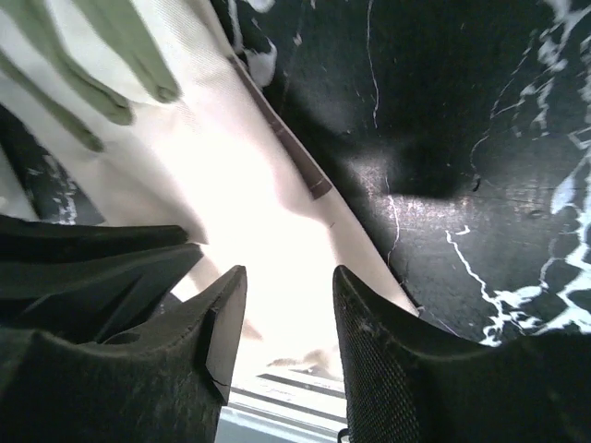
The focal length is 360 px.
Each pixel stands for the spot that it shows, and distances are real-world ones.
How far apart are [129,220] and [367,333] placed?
19.0cm

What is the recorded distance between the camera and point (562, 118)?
0.432 ft

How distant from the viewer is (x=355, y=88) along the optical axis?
0.153 meters

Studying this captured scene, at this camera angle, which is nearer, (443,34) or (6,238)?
(443,34)

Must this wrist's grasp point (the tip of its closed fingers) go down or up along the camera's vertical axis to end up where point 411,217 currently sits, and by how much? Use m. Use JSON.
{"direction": "up", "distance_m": 0.023}

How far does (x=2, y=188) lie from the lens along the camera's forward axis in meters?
0.260

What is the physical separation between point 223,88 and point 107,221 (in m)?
0.130

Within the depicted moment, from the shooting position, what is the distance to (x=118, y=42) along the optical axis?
0.154m

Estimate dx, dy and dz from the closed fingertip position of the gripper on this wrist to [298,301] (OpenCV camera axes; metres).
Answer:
(0.004, 0.025, 0.062)

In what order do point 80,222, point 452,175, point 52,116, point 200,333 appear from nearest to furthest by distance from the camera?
point 200,333
point 452,175
point 52,116
point 80,222

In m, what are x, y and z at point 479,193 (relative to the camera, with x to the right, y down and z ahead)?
(0.079, -0.014, 0.156)

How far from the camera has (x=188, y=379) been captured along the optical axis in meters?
0.067

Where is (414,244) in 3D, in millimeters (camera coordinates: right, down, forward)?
(58, 9, 179)

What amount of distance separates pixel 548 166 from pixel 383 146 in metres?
0.065

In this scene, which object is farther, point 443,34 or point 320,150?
point 320,150

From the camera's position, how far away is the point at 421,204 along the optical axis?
0.168m

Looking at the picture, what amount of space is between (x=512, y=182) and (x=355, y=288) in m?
0.088

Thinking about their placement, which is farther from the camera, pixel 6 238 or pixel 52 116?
pixel 52 116

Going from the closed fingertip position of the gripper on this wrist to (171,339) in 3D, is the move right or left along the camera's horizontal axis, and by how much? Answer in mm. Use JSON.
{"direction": "left", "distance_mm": 23}

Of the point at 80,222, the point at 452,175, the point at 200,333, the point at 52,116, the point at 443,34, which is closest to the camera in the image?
the point at 200,333

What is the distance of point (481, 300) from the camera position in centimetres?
18.1

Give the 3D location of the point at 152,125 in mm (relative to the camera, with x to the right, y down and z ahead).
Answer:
(-72, -50, 181)

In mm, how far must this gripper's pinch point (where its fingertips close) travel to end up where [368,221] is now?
56

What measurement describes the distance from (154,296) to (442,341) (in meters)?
0.173

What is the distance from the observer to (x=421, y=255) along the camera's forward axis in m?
0.181

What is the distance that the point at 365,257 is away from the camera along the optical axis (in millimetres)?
186

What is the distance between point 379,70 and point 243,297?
0.105 meters
